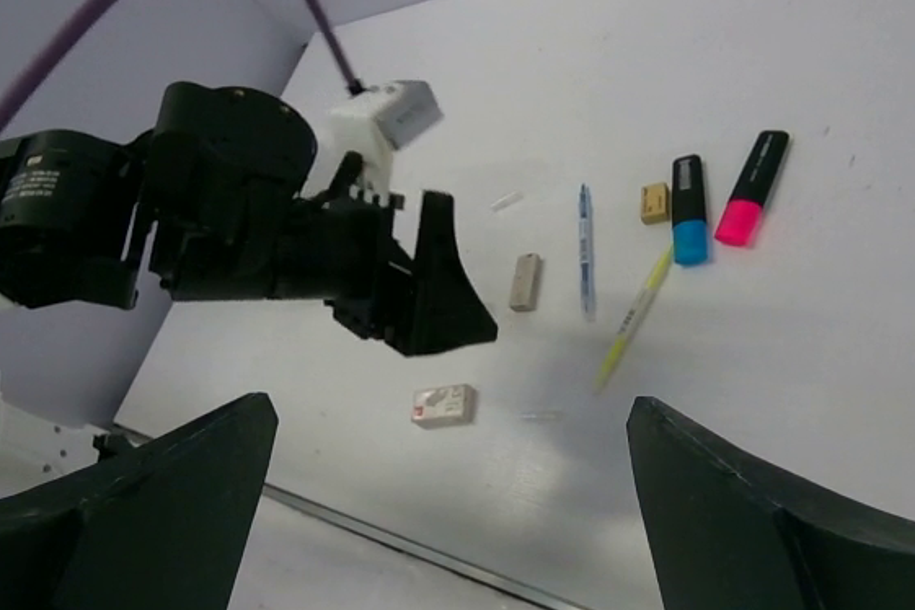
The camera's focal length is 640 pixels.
Prompt: Distance the end effector must still advance to come level with the pink highlighter in mm?
Response: roughly 304 mm

Prompt: my fingertips and the yellow pen: how far apart in mm?
Response: roughly 398 mm

Prompt: Does the end effector need a leftward or rightward shift to align with the pink highlighter?
Response: right

